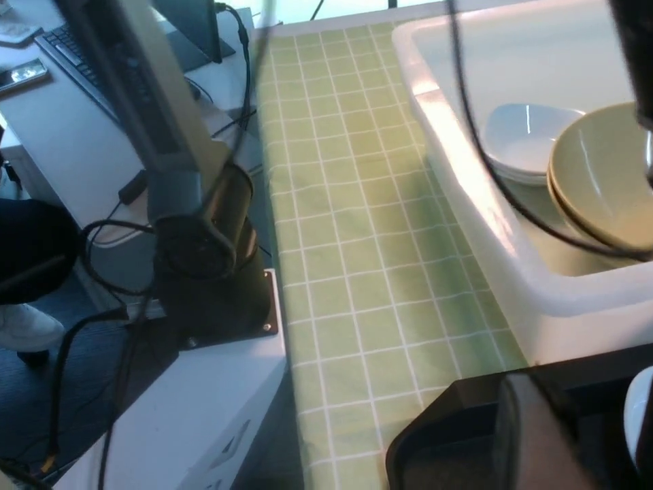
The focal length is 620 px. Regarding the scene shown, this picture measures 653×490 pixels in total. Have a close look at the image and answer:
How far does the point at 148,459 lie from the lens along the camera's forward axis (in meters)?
0.550

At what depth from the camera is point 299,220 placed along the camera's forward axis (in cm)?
67.8

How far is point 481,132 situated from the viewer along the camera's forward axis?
2.277 ft

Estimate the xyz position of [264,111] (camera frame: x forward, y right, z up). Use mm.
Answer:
(844, -83, 180)

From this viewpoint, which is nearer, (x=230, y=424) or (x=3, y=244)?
(x=230, y=424)

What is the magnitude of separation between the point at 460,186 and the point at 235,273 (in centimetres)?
20.2

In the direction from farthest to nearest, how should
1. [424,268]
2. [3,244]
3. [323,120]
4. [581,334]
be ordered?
[3,244]
[323,120]
[424,268]
[581,334]

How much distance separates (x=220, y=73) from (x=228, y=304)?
81.0cm

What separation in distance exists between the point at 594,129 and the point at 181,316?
43.7cm

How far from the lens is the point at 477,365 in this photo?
0.515 metres

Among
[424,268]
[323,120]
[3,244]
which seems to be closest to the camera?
[424,268]

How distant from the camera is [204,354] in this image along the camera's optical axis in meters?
0.599

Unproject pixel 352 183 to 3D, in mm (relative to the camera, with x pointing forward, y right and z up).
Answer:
(712, 30, 71)

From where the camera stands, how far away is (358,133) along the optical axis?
2.558 feet

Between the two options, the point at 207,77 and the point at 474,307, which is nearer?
the point at 474,307

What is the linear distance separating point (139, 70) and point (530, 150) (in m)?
0.438

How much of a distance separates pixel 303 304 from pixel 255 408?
10.6 cm

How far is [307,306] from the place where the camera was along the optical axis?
59.0cm

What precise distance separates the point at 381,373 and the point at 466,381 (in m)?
0.078

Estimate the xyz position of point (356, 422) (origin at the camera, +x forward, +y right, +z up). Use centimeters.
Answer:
(49.7, 2.5, -14.4)

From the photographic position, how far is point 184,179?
0.466 m

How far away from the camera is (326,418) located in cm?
50.3

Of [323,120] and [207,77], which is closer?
[323,120]
